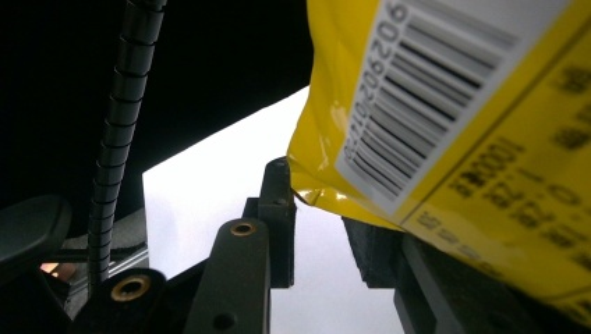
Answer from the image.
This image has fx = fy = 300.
Identify the one closer to the camera: the spot at (215, 206) or the spot at (219, 312).
Answer:
spot at (219, 312)
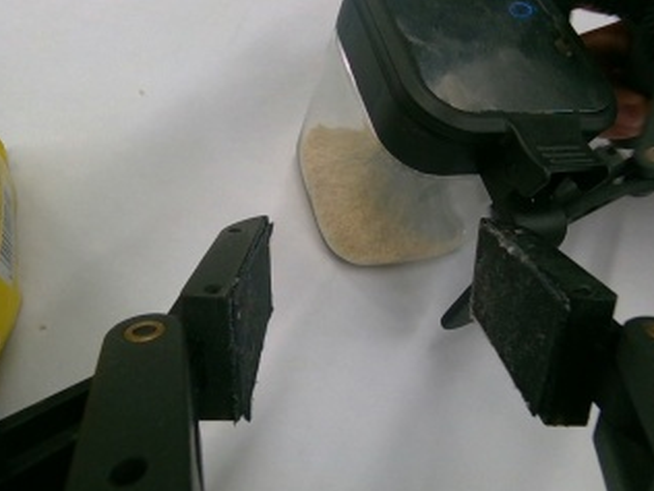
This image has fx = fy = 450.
Identify the one closer to the camera: the spot at (253, 214) or the spot at (205, 369).
Answer:
spot at (205, 369)
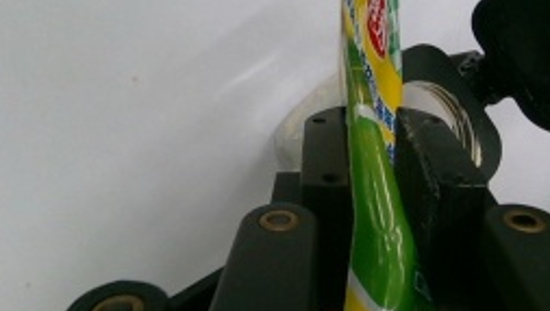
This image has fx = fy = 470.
Identify the one closer to the camera: the spot at (111, 94) or the spot at (340, 235).
Answer:
spot at (340, 235)
